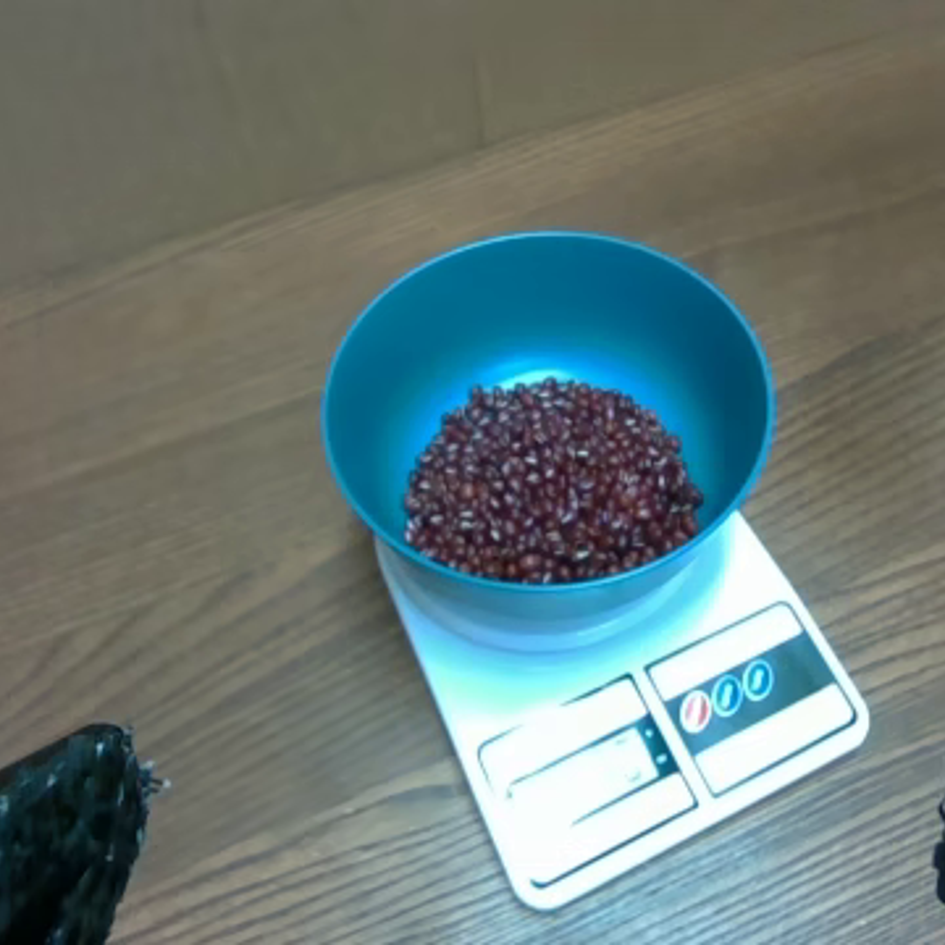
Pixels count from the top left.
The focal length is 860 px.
Relative to my fingers, the scale at pixel x=641, y=717 is on my right.
The separation between the fingertips and the bowl at pixel x=570, y=305 measures 30.6 centimeters.
To be level with the scale at pixel x=641, y=717, the gripper must still advance 18.5 centimeters.
